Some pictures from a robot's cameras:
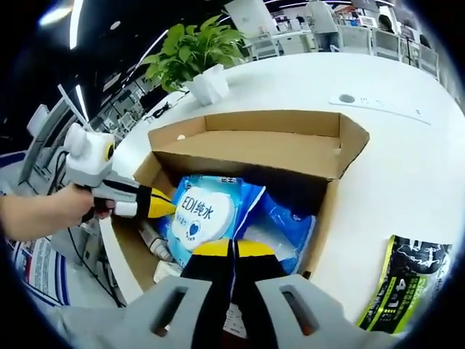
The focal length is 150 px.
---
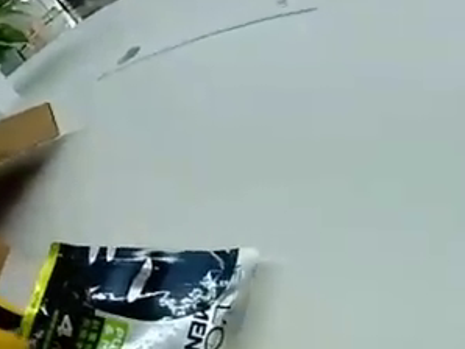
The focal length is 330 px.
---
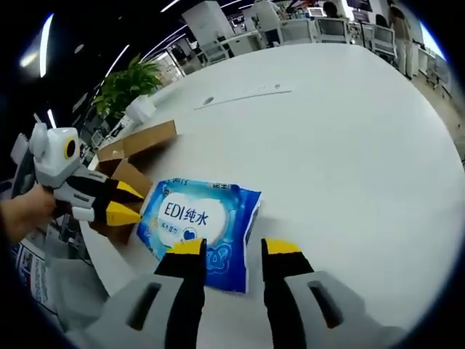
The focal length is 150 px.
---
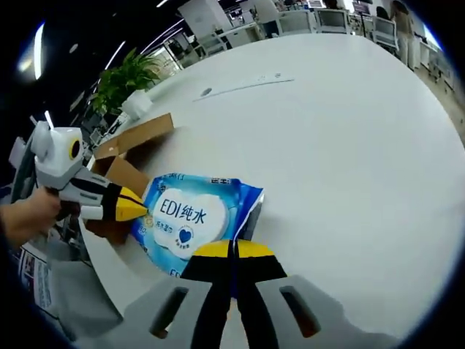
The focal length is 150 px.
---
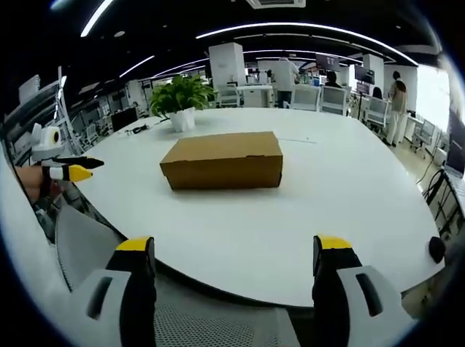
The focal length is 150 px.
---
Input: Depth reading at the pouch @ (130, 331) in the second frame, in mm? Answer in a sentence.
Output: The pouch @ (130, 331) in the second frame sits about 141 millimetres away.
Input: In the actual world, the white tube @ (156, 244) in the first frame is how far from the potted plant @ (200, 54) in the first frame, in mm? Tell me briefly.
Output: Around 515 millimetres.
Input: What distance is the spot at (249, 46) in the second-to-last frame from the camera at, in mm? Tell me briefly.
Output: 589 millimetres.
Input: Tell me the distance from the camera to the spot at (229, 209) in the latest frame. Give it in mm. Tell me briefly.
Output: Depth: 334 millimetres.
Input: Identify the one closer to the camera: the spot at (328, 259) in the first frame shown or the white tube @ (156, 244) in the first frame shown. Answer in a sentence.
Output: The spot at (328, 259) in the first frame shown is closer to the camera.
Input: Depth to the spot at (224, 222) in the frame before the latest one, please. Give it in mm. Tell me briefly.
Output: Roughly 128 millimetres.
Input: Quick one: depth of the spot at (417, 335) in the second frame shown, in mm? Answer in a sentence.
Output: I'd say 99 millimetres.
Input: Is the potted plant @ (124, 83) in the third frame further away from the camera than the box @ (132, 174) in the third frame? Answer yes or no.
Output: Yes
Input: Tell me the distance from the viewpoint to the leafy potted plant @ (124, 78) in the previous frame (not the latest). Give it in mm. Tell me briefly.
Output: About 459 millimetres from the camera.
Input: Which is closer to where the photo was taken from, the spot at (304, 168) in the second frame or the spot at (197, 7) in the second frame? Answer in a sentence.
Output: The nearer one is the spot at (304, 168) in the second frame.
